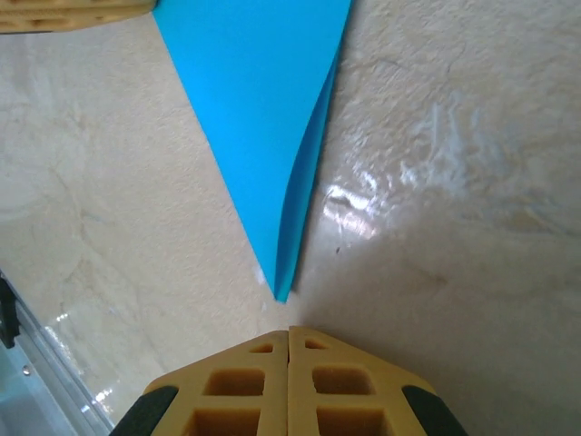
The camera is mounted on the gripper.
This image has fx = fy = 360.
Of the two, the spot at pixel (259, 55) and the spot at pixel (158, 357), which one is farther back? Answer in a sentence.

Of the spot at pixel (259, 55) and the spot at pixel (158, 357), the more distant from the viewpoint is the spot at pixel (158, 357).

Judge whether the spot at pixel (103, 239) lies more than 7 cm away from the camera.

Yes.

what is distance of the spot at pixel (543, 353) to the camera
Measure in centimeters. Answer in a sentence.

The spot at pixel (543, 353) appears at a camera distance of 6.0 cm.

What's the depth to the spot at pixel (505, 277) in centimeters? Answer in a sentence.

The spot at pixel (505, 277) is at a depth of 6.1 cm.

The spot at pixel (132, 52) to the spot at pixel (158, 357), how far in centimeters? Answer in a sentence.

The 3D distance between the spot at pixel (132, 52) and the spot at pixel (158, 357) comes to 12.0 cm.

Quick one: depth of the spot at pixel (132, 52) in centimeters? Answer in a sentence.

In camera coordinates, the spot at pixel (132, 52) has a depth of 10.9 cm.

